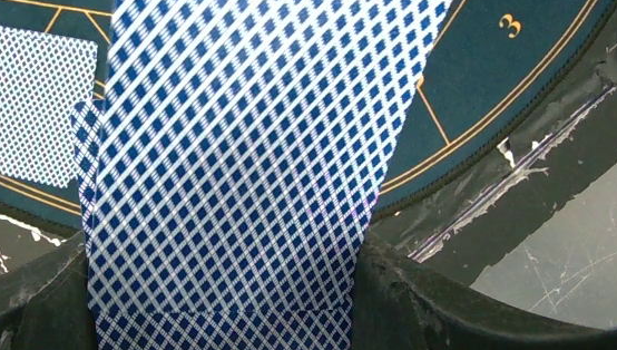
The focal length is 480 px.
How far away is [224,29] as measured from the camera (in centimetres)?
8.4

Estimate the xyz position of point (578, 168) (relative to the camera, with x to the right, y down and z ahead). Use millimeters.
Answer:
(202, -5, 394)

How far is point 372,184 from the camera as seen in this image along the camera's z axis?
112 mm

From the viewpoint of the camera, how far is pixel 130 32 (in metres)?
0.079

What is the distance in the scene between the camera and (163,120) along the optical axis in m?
0.089

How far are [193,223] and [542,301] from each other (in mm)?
410

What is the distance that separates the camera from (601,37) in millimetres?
364

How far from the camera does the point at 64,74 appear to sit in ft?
0.872

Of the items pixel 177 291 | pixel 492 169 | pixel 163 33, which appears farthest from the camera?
pixel 492 169

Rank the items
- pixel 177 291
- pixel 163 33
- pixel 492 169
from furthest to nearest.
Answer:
pixel 492 169, pixel 177 291, pixel 163 33

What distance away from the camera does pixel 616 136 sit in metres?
0.392

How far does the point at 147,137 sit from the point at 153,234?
0.021 m

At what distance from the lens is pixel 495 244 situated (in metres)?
0.398

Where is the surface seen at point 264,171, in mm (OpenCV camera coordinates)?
(-9, -1, 100)

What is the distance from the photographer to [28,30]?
255 millimetres

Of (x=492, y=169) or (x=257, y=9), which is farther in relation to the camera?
(x=492, y=169)

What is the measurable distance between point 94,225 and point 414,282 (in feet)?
0.209

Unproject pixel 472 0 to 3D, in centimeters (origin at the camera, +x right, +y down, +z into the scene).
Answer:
(10.4, -11.2, 32.1)

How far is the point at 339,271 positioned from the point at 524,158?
0.303 meters

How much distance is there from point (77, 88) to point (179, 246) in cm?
21.4

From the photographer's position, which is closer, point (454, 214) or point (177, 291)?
point (177, 291)

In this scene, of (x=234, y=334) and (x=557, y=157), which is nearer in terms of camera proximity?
(x=234, y=334)

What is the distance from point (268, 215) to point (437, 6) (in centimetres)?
5.3
